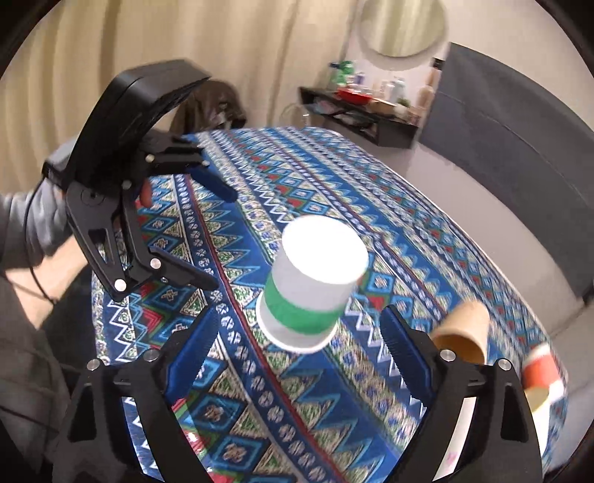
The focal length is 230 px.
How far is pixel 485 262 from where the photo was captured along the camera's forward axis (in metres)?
0.319

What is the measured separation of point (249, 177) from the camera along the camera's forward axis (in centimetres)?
34.8

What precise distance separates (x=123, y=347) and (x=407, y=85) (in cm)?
139.7

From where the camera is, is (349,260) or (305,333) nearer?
(349,260)

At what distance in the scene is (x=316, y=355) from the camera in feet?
0.576

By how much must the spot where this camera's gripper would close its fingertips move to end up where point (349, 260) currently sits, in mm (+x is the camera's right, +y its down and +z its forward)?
(31, -29, 2)

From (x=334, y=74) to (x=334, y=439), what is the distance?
152.1cm

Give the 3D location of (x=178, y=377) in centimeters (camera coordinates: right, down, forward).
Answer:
(-4.2, 4.6, 6.4)

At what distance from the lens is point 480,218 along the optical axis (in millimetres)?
791

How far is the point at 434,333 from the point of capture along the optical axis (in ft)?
0.533

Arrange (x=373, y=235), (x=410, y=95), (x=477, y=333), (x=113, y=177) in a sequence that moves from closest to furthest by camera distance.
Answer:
(x=113, y=177) → (x=477, y=333) → (x=373, y=235) → (x=410, y=95)

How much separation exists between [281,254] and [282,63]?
1311 millimetres

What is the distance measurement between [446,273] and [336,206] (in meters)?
0.196

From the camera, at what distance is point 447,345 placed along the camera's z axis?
0.185m

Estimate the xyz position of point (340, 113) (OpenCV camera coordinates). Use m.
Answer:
(0.239, -0.706, 1.028)

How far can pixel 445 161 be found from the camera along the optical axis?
2.854ft

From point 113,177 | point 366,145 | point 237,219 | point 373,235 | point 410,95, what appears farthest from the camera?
point 366,145

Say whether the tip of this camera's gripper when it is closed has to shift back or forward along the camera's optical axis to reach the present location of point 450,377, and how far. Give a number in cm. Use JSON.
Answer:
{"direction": "back", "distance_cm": 7.5}

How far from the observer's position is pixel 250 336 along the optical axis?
17.7 cm

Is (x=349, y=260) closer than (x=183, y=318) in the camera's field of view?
Yes

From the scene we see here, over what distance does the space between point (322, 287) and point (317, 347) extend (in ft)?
0.279

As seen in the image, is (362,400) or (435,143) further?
(435,143)

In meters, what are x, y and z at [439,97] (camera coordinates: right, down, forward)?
(0.697, -0.730, 0.758)

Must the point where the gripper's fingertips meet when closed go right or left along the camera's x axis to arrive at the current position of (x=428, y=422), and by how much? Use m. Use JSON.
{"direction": "right", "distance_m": 0.034}

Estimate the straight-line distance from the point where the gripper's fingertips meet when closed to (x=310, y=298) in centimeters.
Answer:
1.0

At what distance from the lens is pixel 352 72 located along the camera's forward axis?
1.059 metres

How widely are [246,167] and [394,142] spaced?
869 mm
